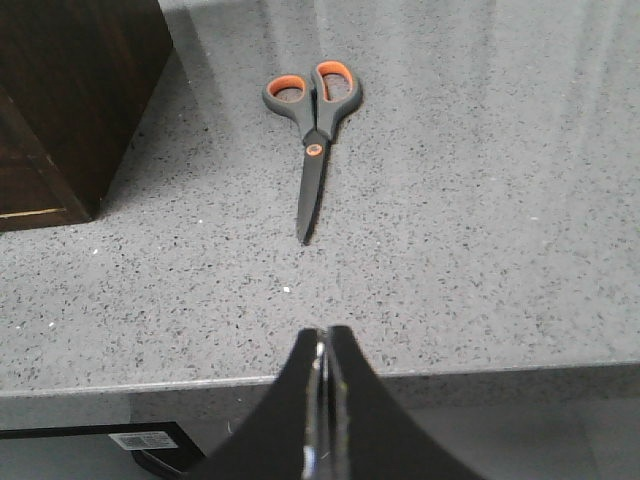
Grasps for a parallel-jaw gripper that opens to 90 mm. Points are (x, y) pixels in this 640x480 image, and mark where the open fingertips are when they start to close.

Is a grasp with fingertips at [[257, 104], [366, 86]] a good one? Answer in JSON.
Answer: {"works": true}

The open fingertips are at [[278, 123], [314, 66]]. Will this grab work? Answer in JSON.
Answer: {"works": true}

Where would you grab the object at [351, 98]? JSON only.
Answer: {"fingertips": [[287, 147], [353, 130]]}

